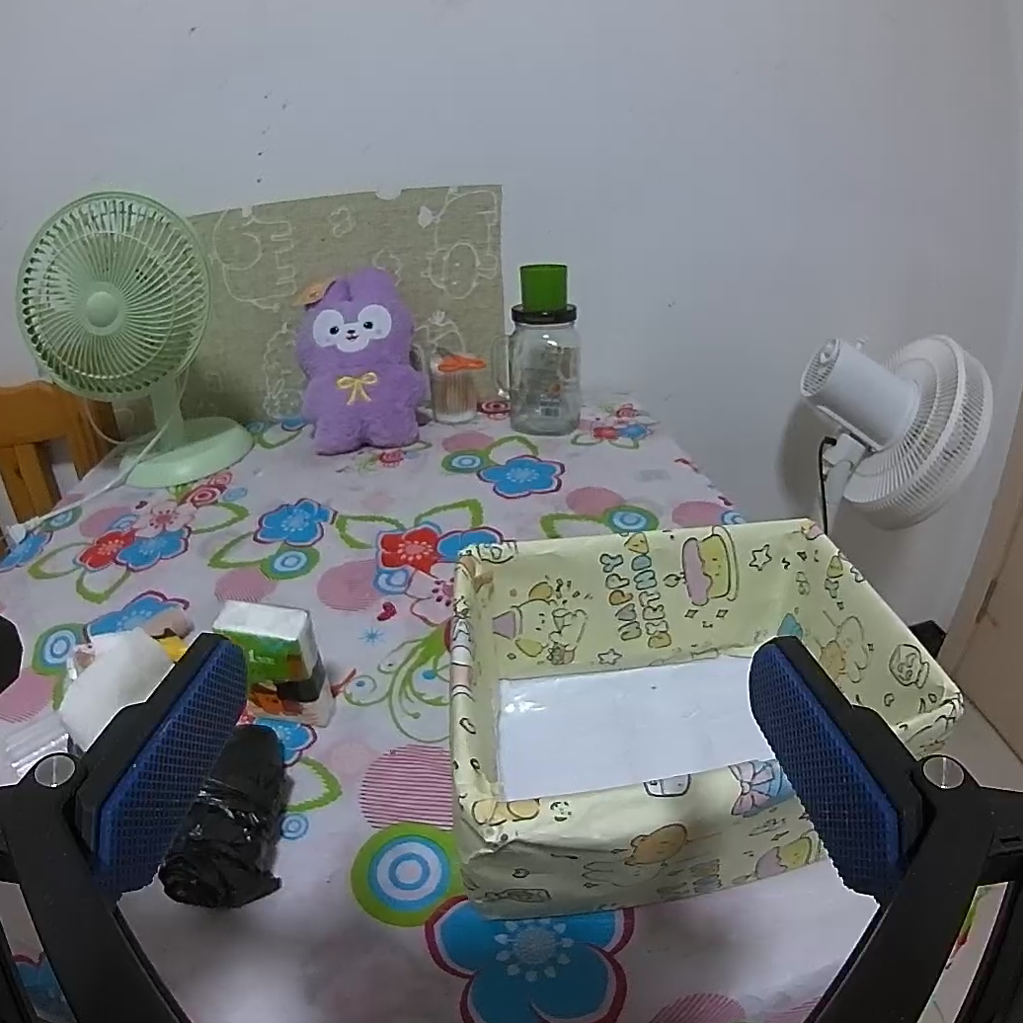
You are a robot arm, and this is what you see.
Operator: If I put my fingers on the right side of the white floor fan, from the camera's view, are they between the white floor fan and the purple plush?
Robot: no
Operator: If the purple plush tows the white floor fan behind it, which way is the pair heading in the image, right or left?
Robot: left
